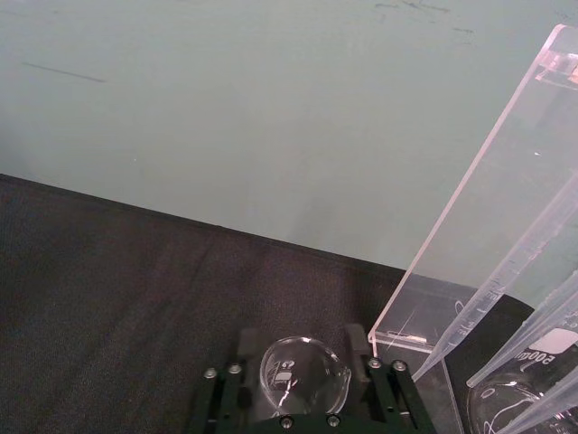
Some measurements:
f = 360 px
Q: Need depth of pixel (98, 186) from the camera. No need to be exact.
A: about 0.65 metres
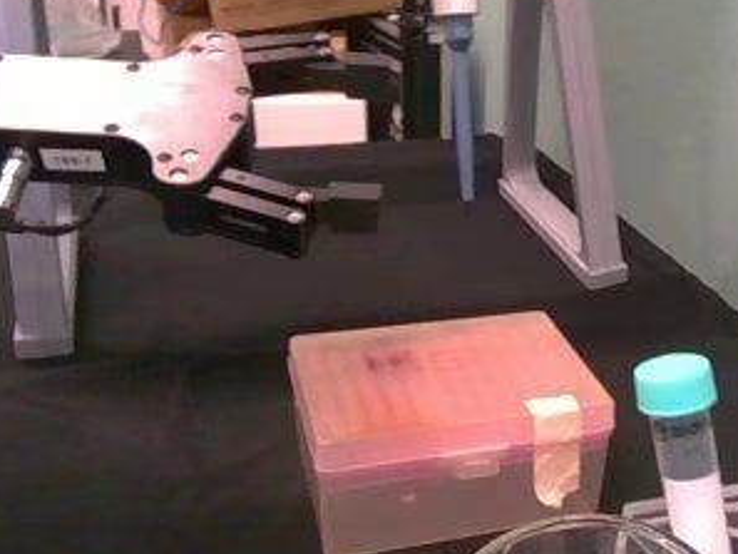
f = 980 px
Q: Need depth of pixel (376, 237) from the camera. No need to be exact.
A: about 0.66 metres
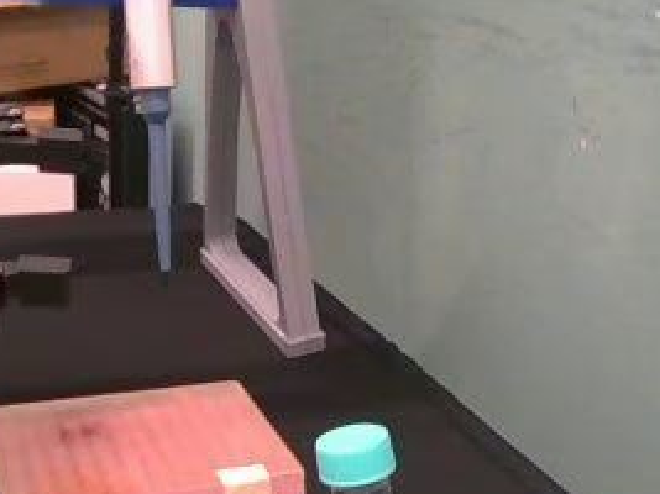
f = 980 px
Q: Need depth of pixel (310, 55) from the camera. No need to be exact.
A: about 1.30 metres
